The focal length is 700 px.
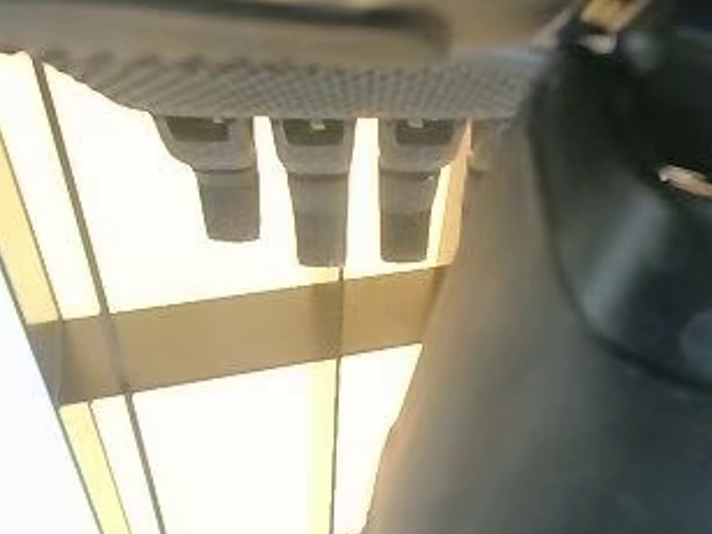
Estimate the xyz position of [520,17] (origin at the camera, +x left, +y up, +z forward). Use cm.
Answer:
(-1.3, 1.9, 5.6)

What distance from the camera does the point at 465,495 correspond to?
0.061 meters

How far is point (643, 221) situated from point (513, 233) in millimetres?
11

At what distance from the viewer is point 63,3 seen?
0.190 ft

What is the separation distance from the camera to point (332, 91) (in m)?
0.075

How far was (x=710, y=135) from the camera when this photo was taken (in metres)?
0.051

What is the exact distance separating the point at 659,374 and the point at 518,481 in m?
0.015

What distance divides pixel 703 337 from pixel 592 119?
1.8 cm

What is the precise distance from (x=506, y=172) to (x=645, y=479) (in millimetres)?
27

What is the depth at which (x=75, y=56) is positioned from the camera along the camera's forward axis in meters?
0.069

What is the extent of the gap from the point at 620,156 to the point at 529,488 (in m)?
0.028

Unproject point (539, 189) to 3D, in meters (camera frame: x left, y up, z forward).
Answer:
(-0.014, 0.006, 0.054)

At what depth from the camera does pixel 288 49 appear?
0.209 ft

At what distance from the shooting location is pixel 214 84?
76 mm

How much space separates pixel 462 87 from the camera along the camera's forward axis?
0.229ft

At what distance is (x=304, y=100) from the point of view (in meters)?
0.079

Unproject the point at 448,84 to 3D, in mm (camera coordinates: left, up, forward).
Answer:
(-9, 18, 70)
